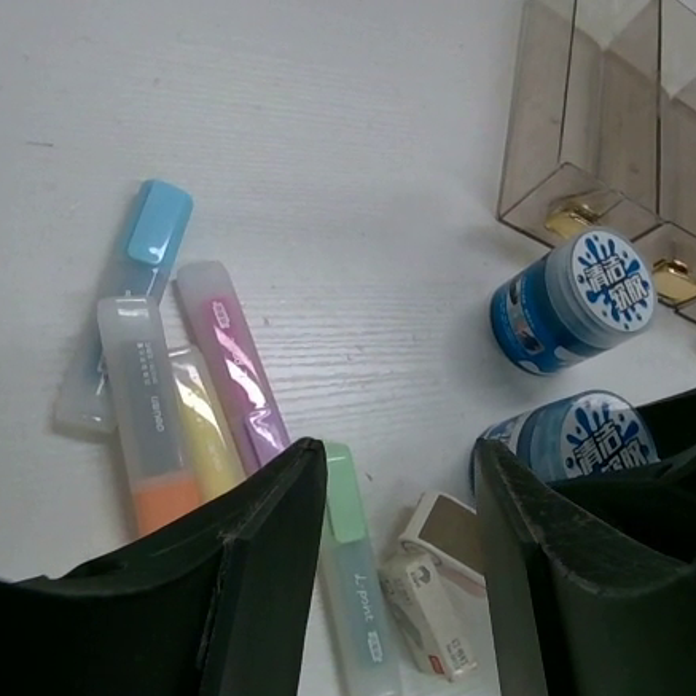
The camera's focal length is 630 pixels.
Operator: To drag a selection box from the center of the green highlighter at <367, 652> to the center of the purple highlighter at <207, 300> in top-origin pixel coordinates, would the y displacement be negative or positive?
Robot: negative
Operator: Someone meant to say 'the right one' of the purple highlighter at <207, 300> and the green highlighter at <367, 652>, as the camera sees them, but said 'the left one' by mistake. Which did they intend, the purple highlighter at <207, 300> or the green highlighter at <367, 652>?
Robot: the green highlighter
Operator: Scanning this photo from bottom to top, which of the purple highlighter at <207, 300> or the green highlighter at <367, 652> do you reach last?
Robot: the purple highlighter
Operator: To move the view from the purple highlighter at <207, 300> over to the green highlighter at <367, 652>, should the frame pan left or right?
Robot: right
